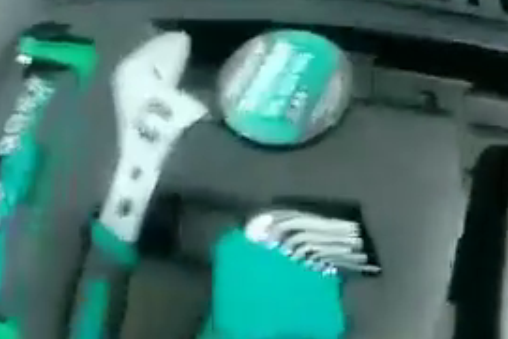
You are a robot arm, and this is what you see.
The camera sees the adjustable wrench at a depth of 17 cm.
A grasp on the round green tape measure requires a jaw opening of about 6 cm.
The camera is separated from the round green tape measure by 16 cm.
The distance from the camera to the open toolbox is 14 cm.
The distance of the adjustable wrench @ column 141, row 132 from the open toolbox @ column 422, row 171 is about 12 cm.
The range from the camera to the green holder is 14 cm.
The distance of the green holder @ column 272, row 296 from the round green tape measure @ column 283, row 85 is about 8 cm.
